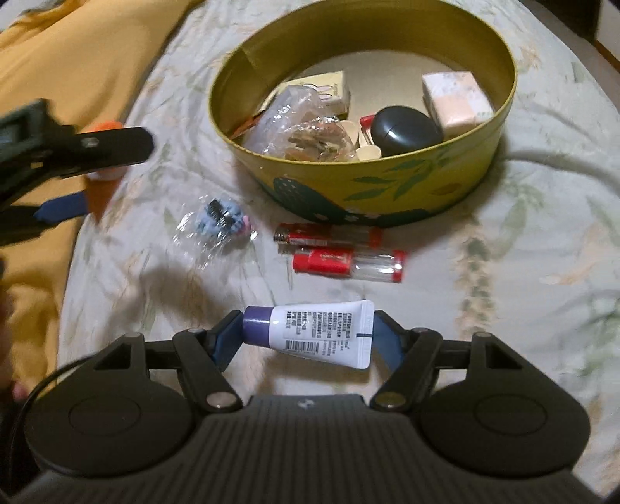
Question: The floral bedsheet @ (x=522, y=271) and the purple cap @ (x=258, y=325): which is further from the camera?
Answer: floral bedsheet

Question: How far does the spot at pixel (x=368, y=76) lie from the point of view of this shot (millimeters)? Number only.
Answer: 278

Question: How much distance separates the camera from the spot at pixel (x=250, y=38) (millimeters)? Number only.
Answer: 256

